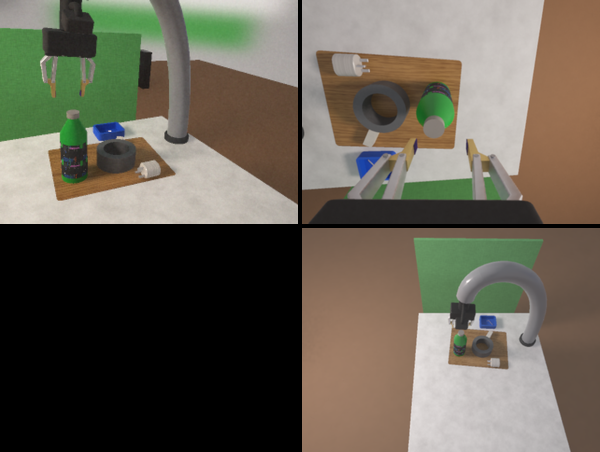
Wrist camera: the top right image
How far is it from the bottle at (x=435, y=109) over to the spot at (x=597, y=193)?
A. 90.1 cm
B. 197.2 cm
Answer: B
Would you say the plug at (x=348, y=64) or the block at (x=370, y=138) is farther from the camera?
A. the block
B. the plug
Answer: A
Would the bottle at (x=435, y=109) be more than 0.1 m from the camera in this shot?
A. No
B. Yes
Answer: B
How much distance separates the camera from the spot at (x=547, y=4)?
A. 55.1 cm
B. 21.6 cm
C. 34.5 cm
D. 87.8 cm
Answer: D
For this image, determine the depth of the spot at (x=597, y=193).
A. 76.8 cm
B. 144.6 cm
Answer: B
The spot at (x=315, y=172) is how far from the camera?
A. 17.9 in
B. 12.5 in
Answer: A
